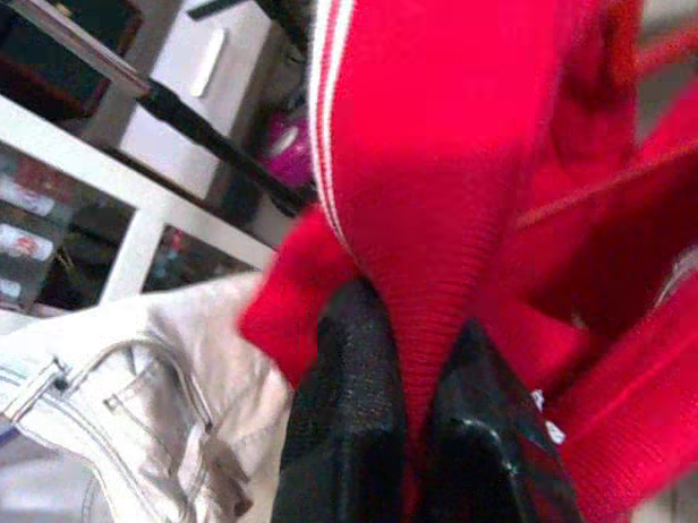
Q1. What's the depth of the point at [343, 182] in this frame? A rough figure will do. Don't use digits.
A1. Seven centimetres

Q2. what's the real distance the point at [162, 216] to the point at [391, 215]
A rough figure will do. Don't use digits.
A2. Eighty-six centimetres

Q3. Tell me the distance from the camera to the point at [77, 396]. A rough figure will do. Don't use digits.
A3. Twenty-seven centimetres

Q4. How far into the scene is the point at [391, 215], counting from the camera? A rough figure will do. Don't use digits.
A4. Seven centimetres

Q5. How far from the point at [343, 182] is the point at [451, 156]? A rough figure will do. Don't use digits.
A5. Two centimetres

Q6. Estimate depth: the point at [451, 156]. A rough figure will do. Don't use digits.
A6. Seven centimetres

Q7. How far is the point at [162, 216] from where the picture was taken? A rough figure will do. Don't use digits.
A7. Eighty-five centimetres

